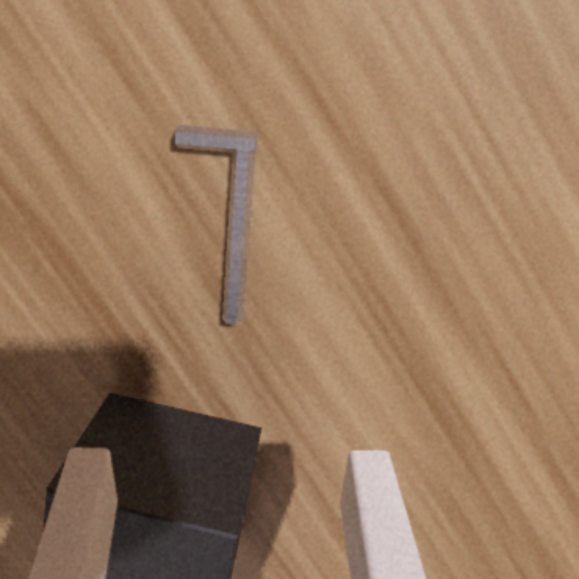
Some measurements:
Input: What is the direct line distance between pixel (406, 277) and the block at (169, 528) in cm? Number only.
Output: 6.2
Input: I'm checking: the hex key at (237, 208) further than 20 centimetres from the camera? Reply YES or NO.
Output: NO
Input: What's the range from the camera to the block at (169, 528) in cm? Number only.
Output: 11.5
